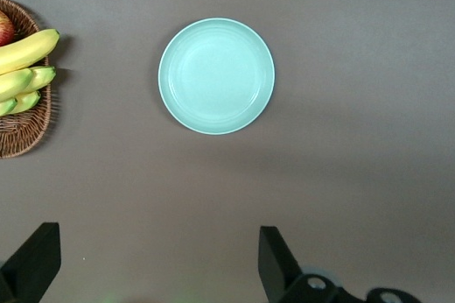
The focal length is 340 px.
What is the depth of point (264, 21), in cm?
59.0
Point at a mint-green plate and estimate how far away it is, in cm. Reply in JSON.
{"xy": [216, 66], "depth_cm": 60.0}
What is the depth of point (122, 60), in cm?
60.2
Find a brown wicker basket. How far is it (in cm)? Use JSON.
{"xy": [6, 137], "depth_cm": 61.7}
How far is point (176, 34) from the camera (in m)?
0.57
